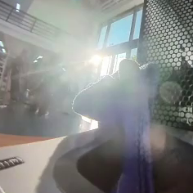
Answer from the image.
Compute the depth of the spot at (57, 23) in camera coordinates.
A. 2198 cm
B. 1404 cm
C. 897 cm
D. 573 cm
D
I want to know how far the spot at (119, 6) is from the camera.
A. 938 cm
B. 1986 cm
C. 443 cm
C
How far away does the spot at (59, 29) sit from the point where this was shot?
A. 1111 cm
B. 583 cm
B
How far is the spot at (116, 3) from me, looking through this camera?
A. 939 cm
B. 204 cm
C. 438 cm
C
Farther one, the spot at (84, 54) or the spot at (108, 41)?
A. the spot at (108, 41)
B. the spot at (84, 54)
B
